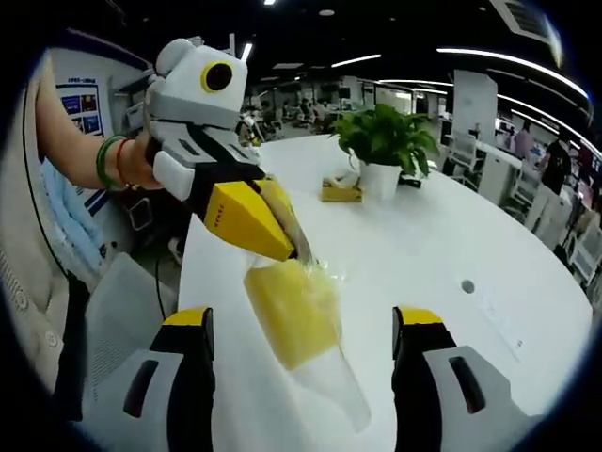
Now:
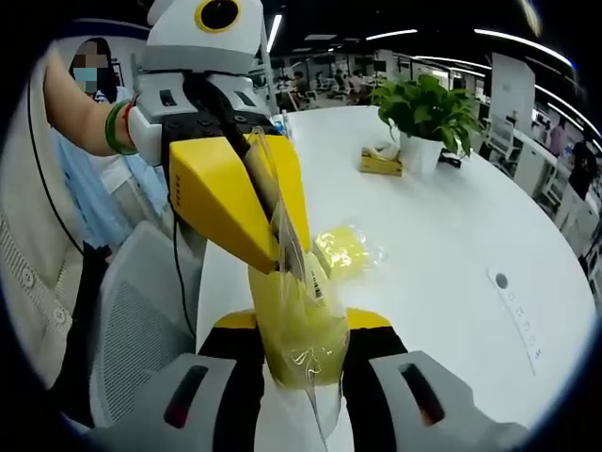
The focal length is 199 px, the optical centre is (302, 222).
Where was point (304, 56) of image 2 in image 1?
[271, 85]
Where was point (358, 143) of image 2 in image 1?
[319, 174]
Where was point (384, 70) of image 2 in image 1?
[348, 96]
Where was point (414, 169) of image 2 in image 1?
[374, 194]
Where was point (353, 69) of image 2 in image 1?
[318, 97]
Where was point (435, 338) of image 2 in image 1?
hidden
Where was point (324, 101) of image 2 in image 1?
[290, 130]
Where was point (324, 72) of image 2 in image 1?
[291, 100]
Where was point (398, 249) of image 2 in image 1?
[360, 270]
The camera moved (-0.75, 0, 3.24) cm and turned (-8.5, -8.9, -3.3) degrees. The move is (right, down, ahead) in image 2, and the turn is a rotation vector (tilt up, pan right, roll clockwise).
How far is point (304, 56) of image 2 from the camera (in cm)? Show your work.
In image 1: (271, 85)
Lens distortion: too large to triangulate
Estimated depth ≈ 402.9 cm
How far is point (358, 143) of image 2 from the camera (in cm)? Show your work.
In image 1: (319, 174)
Lens distortion: too large to triangulate
Estimated depth ≈ 78.4 cm
